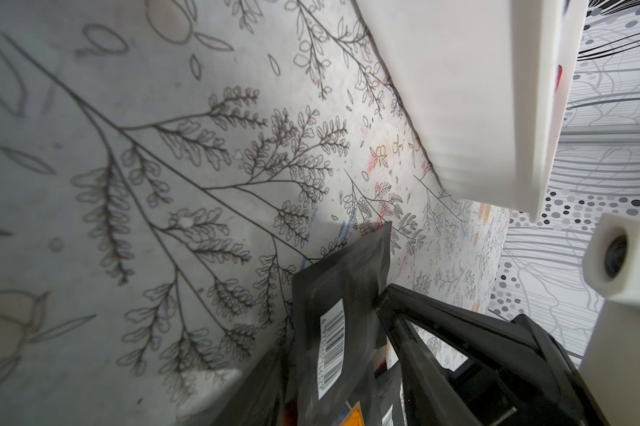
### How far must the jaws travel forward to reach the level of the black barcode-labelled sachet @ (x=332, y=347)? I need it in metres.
0.009 metres

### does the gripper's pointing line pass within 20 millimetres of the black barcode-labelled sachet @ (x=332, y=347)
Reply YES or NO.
YES

